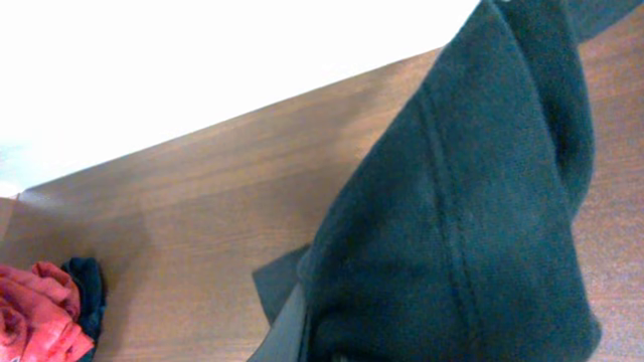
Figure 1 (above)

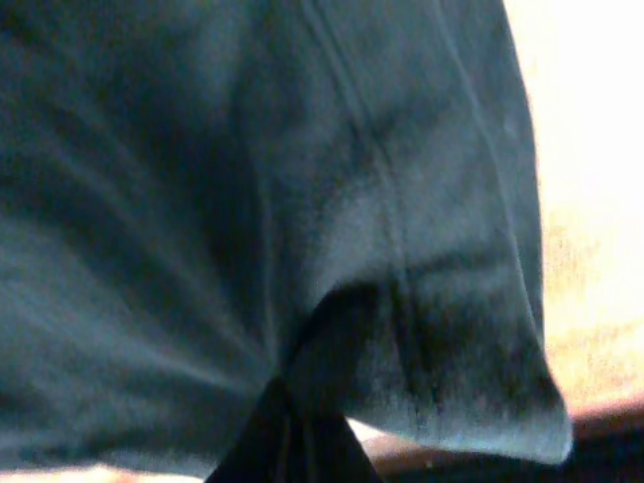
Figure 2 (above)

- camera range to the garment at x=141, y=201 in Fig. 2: 0.14 meters.
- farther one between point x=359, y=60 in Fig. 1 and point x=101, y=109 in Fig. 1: Point x=101, y=109 in Fig. 1.
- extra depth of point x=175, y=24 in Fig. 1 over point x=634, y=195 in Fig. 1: 0.11 meters.
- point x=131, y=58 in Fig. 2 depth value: 0.11 meters.
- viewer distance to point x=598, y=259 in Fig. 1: 0.31 meters.
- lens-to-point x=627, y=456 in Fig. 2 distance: 0.20 meters.
